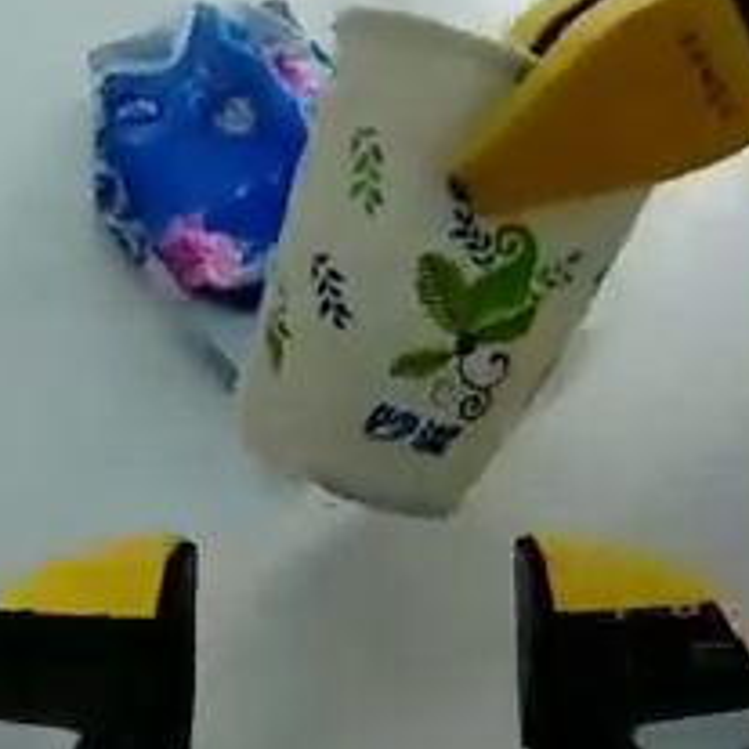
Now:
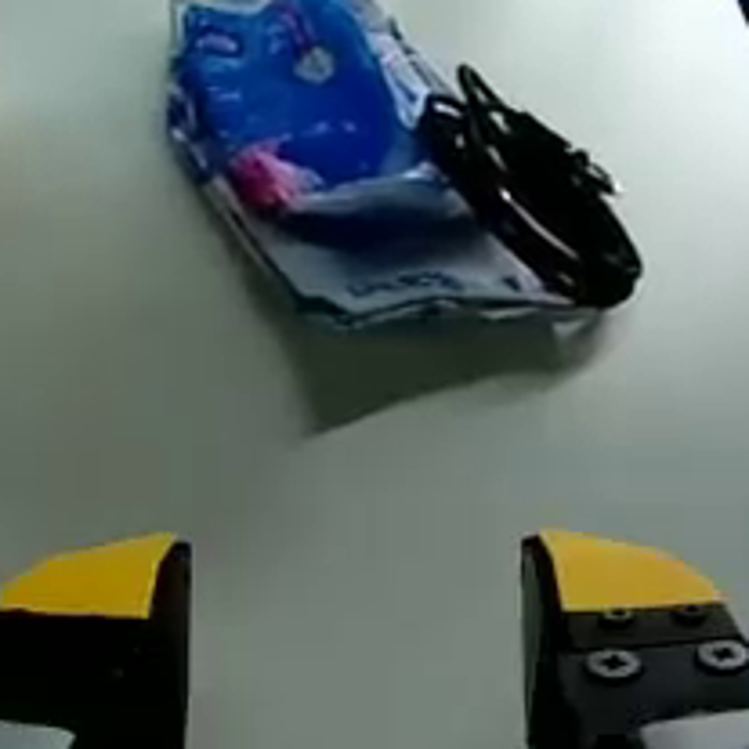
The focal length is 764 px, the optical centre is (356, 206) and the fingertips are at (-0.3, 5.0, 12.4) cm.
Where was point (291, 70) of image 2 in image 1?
[212, 125]
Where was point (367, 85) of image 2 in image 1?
[287, 130]
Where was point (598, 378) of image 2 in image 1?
[588, 368]
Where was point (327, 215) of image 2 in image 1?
[258, 283]
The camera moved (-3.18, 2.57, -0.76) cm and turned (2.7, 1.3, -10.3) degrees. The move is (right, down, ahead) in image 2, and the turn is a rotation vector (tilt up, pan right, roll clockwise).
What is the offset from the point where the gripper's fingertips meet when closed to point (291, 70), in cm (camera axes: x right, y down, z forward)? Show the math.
Same point in image 1: (212, 125)
Lens distortion: small
With the camera's turn undone = (212, 125) rotated by (-2.7, -1.3, 10.3) degrees = (208, 135)
Shift in x = 208 - 291 = -83 px
Pixels from centre = 208 - 356 = -148 px
Depth = (focal length · move right - pixels from centre · move ahead) / shift = (764 · (-3.18) - (-148) · (-0.76)) / (-83) = (-2429.52 - 112.48) / (-83) = -2542 / (-83) = 30.6 cm
Right of the camera = (x - centre x) · depth / focal length = (291 - 356) · 30.6 / 764 = -2.6 cm
Down from the camera = (y - centre y) · depth / focal length = (70 - 206) · 30.6 / 764 = -5.4 cm
From the fingertips = (right, down, depth) - fingertips = (-2.6, -5.4, 30.6) - (-0.3, 5.0, 12.4) = (-2.3, -10.4, 18.2) cm
Between the fingers? no
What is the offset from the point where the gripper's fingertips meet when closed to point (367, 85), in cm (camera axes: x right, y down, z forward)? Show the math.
Same point in image 1: (287, 130)
Lens distortion: small
With the camera's turn undone = (287, 130) rotated by (-2.7, -1.3, 10.3) degrees = (281, 153)
Shift in x = 281 - 367 = -86 px
Pixels from centre = 281 - 356 = -75 px
Depth = (focal length · move right - pixels from centre · move ahead) / shift = (764 · (-3.18) - (-75) · (-0.76)) / (-86) = (-2429.52 - 57) / (-86) = -2486.52 / (-86) = 28.9 cm
Right of the camera = (x - centre x) · depth / focal length = (367 - 356) · 28.9 / 764 = 0.4 cm
Down from the camera = (y - centre y) · depth / focal length = (85 - 206) · 28.9 / 764 = -4.6 cm
From the fingertips = (right, down, depth) - fingertips = (0.4, -4.6, 28.9) - (-0.3, 5.0, 12.4) = (0.7, -9.6, 16.5) cm
Between the fingers? no
